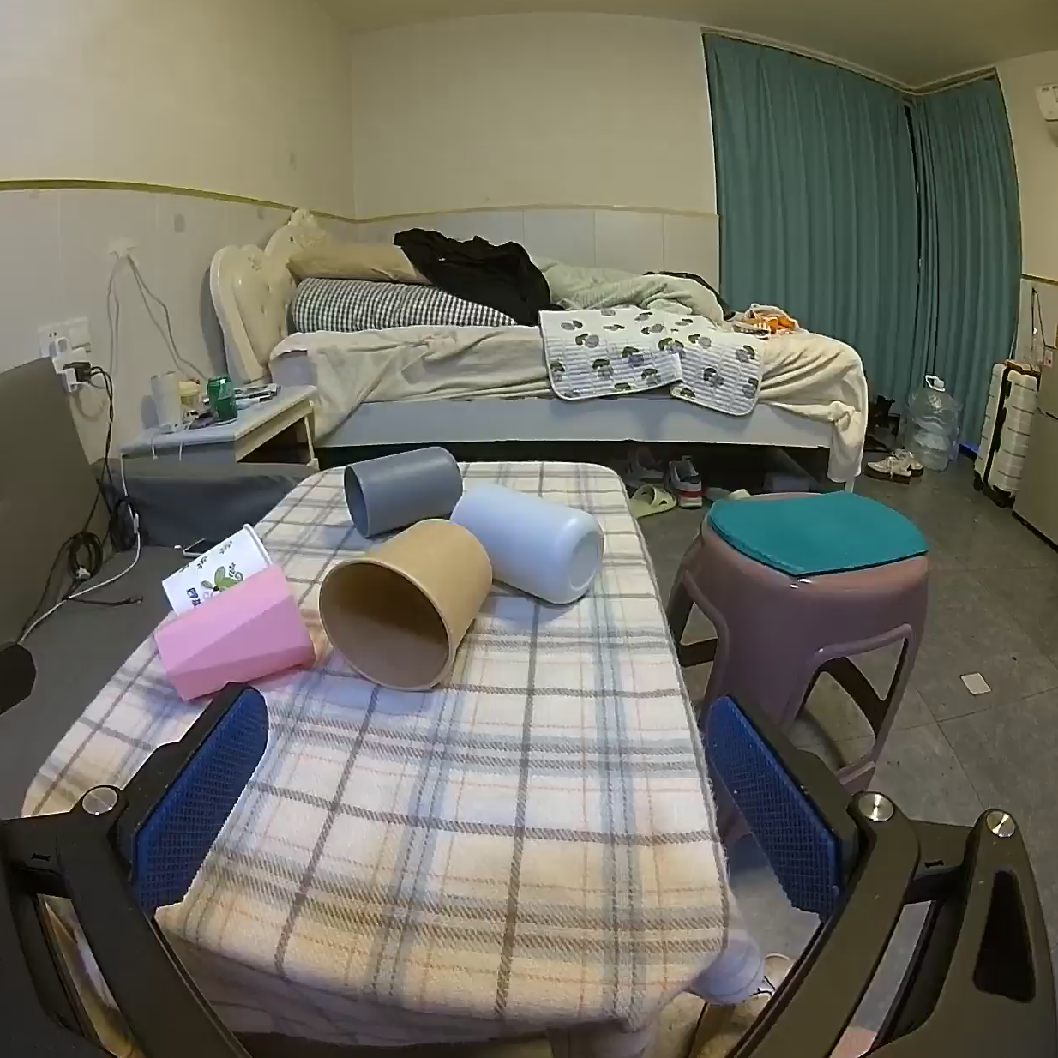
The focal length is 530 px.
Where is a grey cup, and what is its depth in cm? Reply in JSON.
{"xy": [401, 484], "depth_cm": 47.7}
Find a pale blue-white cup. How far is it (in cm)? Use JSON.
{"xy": [534, 540], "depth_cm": 36.1}
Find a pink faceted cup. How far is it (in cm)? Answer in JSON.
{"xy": [234, 634], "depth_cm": 28.6}
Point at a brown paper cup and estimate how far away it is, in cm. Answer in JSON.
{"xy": [405, 604], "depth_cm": 37.0}
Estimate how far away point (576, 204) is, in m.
2.453
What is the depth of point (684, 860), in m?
0.191
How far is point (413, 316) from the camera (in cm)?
159.9
